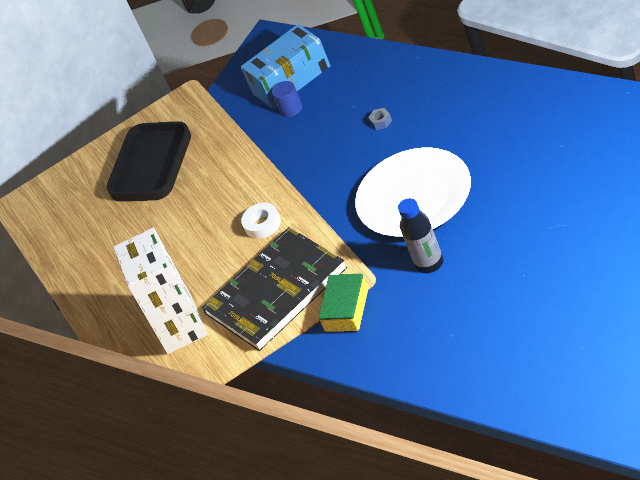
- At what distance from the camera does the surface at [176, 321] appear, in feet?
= 8.9
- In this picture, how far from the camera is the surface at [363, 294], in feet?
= 8.9
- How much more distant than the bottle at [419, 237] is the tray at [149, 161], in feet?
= 1.4
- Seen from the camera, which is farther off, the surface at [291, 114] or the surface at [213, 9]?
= surface at [213, 9]
